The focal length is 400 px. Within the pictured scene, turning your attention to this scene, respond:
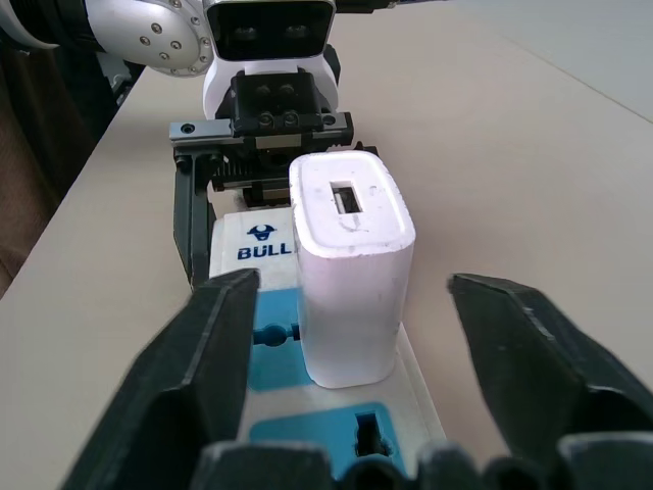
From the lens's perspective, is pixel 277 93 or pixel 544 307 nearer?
pixel 544 307

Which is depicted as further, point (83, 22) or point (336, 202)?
point (83, 22)

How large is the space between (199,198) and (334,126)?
6.6 cm

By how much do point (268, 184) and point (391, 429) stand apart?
5.16 inches

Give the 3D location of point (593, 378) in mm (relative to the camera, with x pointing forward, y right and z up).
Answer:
(61, 41, -20)

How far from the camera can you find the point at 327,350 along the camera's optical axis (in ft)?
0.356

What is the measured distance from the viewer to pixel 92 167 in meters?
0.309

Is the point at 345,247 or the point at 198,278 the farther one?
the point at 198,278

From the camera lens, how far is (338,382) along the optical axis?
0.116 meters

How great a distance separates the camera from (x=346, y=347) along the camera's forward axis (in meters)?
0.108

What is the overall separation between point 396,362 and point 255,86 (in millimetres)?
128

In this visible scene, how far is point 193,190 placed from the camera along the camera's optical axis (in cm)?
17.2

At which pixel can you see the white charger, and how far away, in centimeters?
[349,277], 9.4 centimeters

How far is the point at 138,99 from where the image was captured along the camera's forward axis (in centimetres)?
41.9

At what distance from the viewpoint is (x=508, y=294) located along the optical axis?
0.079 m

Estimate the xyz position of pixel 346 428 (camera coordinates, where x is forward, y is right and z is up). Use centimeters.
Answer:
(11.0, 0.7, -5.0)

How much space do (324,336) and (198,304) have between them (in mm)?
39

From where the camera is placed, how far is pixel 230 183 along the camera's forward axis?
0.657ft
